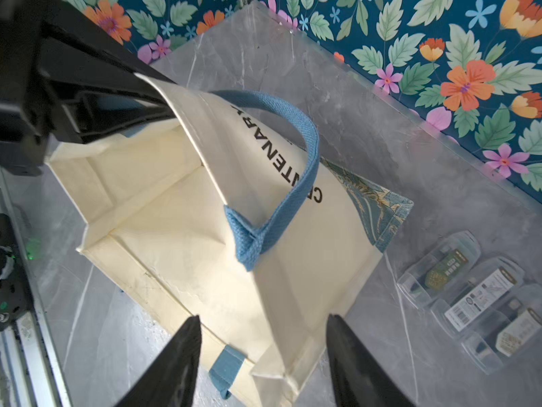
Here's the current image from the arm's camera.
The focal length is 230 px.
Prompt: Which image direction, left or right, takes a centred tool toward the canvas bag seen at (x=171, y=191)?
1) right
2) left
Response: 2

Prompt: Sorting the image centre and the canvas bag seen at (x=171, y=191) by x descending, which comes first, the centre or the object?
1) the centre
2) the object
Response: 1

